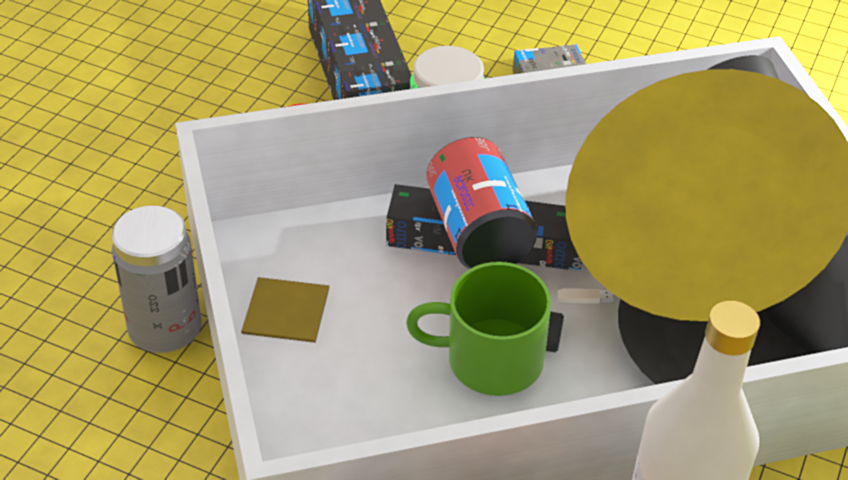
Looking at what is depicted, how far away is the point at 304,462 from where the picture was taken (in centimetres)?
95.0

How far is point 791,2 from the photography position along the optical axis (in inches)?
62.23

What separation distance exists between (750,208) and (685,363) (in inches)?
5.80

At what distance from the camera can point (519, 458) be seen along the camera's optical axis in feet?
3.304

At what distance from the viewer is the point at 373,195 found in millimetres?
1319

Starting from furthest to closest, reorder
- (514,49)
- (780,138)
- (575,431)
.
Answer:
1. (514,49)
2. (780,138)
3. (575,431)

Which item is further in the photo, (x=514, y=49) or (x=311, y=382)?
(x=514, y=49)

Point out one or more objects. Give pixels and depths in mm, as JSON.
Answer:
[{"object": "can", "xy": [480, 203], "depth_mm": 1148}, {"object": "plug", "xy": [585, 296], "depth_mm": 1221}]

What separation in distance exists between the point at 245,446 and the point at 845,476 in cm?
49.9

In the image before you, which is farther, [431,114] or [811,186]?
[431,114]

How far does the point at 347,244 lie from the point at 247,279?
4.04 inches

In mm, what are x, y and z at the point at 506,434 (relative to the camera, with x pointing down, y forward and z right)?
(143, 980, 61)

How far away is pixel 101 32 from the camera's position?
1.503 m

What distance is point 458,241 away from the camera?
1151 millimetres

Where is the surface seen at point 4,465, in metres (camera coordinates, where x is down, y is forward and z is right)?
(0.184, 1.085, -0.342)

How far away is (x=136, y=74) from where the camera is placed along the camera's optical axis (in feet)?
4.760

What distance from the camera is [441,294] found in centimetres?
122.8

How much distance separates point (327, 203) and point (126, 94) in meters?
0.279
